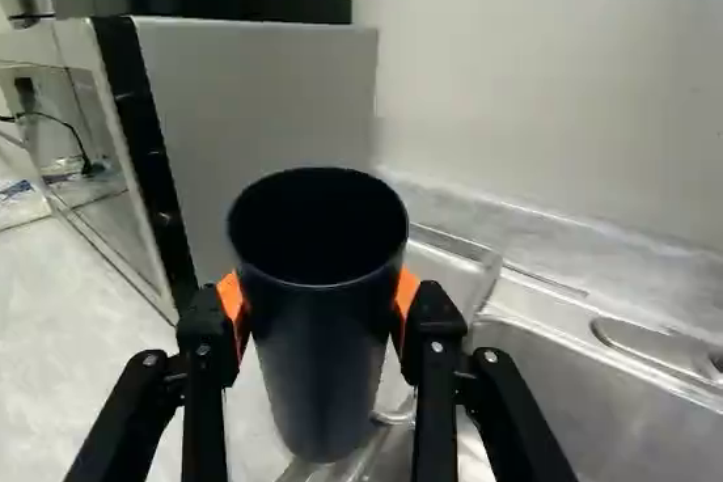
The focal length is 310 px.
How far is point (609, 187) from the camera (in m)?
0.398
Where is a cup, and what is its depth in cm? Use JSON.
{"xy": [318, 233], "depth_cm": 17.6}
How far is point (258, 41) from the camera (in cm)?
29.6
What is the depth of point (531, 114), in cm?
42.3
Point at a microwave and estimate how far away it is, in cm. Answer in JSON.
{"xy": [184, 109], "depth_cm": 25.8}
